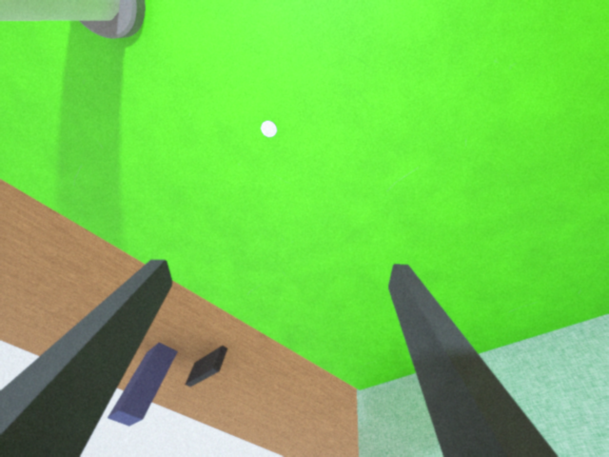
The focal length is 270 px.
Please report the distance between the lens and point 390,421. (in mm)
Close to 702 mm.
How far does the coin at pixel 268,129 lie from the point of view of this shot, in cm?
Maybe 38.1 cm.
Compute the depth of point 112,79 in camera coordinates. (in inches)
Looks like 14.5 in.
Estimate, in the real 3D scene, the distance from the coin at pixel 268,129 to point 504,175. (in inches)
About 13.3 in apart.
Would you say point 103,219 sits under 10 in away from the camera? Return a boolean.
false
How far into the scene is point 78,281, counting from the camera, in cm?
Maybe 224.2 cm.
